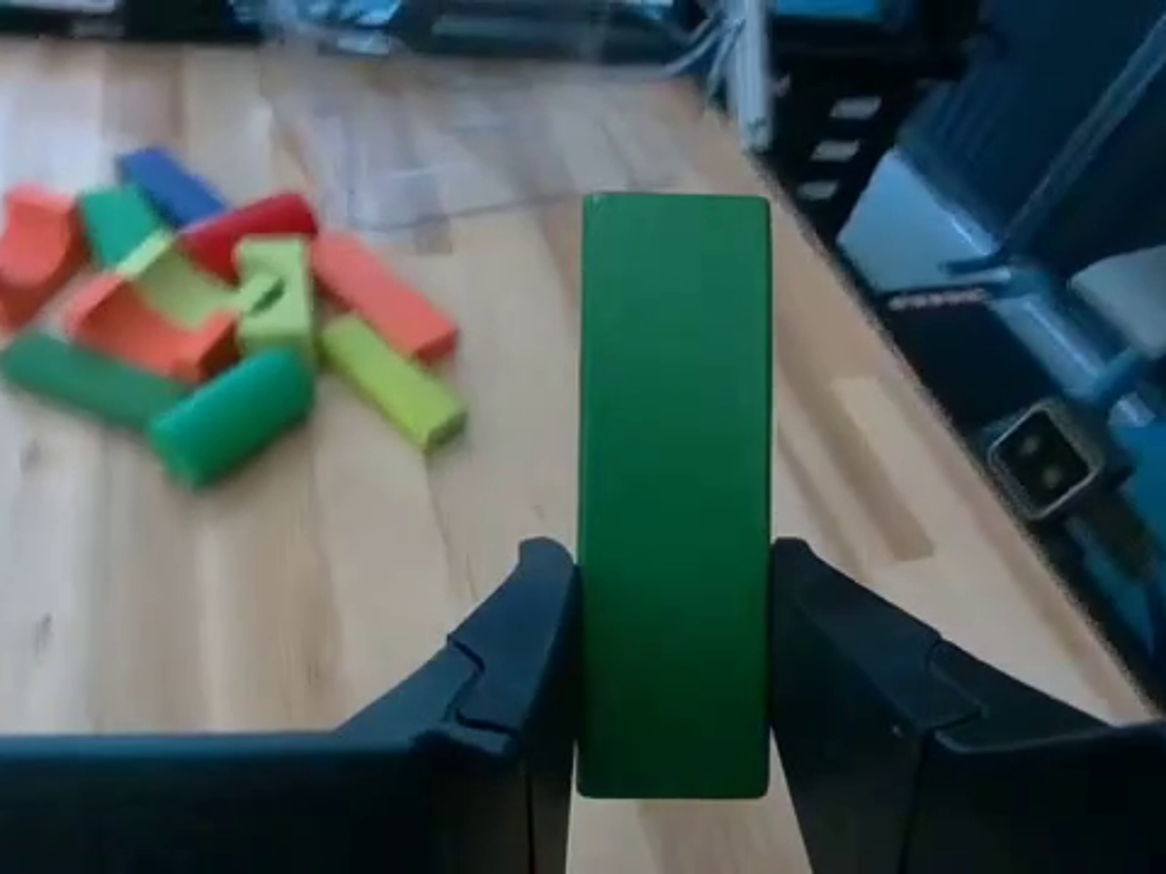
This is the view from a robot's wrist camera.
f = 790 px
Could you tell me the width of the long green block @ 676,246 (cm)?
2.3 centimeters.
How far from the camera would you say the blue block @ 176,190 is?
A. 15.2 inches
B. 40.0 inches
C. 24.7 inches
A
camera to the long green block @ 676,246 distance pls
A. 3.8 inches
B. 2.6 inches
A
